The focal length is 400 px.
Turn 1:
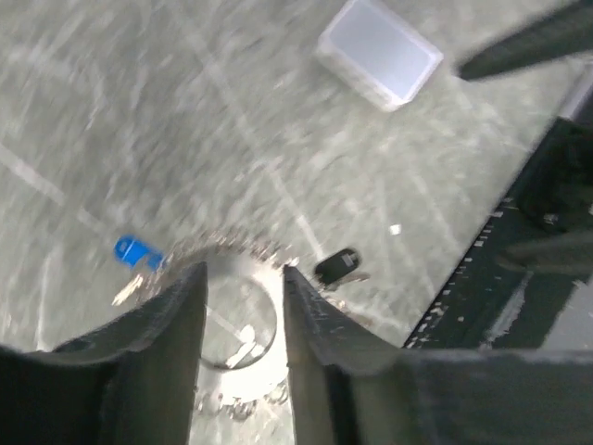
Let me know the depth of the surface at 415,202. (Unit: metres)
0.412 metres

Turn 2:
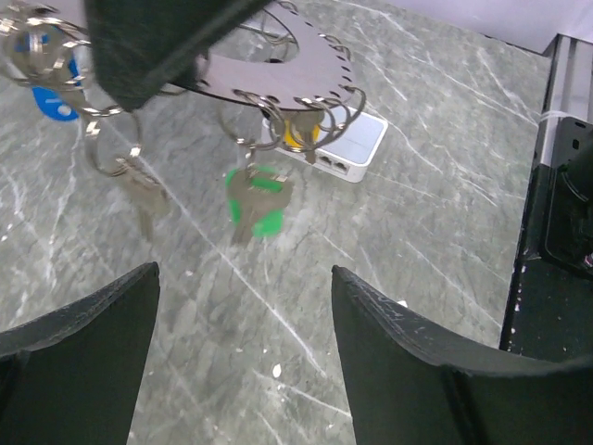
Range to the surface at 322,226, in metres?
0.335 metres

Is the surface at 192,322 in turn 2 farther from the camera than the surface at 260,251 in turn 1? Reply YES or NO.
NO

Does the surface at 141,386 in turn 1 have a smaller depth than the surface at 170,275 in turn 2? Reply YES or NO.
YES

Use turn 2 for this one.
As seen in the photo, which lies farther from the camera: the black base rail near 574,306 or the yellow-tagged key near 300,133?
The black base rail

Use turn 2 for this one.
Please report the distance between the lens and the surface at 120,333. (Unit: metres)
0.104 metres

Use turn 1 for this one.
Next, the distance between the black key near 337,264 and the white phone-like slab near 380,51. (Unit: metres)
0.209 metres

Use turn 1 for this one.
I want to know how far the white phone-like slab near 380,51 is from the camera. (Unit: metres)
0.393 metres

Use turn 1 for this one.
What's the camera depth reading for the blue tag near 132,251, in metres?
0.347 metres

